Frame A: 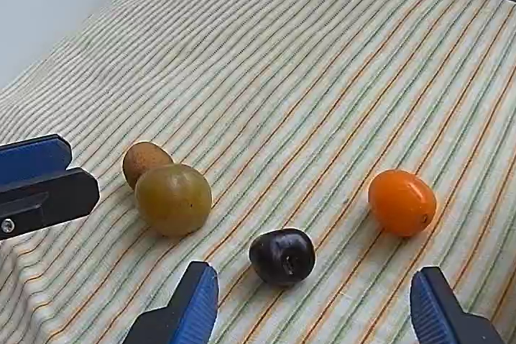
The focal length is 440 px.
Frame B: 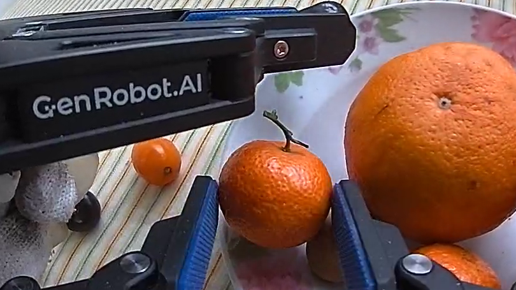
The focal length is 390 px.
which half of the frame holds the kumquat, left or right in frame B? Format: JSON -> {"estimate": "left"}
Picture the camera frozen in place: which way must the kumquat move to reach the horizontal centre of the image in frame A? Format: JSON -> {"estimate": "left"}
